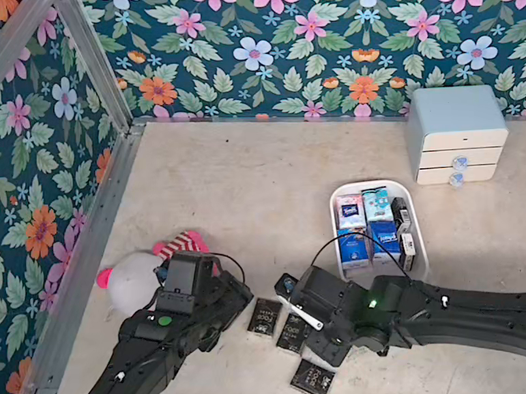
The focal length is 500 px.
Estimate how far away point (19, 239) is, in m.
0.89
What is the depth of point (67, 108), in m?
1.04
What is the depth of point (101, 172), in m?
1.19
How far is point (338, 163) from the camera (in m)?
1.15
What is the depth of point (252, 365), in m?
0.86
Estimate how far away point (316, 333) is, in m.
0.74
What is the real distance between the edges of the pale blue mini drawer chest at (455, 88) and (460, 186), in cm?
21.0
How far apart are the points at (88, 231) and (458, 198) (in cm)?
80.8
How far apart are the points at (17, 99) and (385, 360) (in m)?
0.79
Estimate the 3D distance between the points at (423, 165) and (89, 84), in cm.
76.7
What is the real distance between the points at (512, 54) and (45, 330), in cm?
112.0
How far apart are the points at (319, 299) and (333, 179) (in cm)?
49.7
